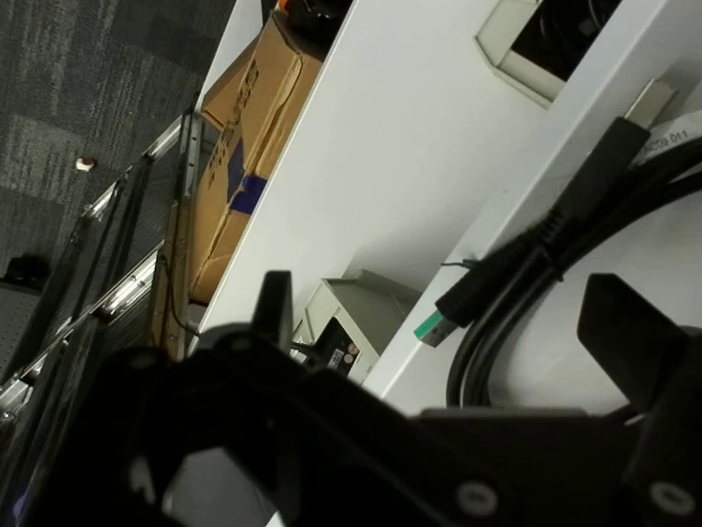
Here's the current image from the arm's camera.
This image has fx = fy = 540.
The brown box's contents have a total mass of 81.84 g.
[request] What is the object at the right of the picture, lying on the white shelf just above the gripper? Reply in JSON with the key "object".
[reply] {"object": "coiled cable"}
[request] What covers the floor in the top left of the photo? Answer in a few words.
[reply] Grey patterned carpet
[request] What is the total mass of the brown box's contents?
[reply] The contents of the brown box have a total mass of 81.84 g.
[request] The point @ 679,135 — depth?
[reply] 18.6 cm
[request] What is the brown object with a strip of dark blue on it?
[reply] It is a cardboard box.
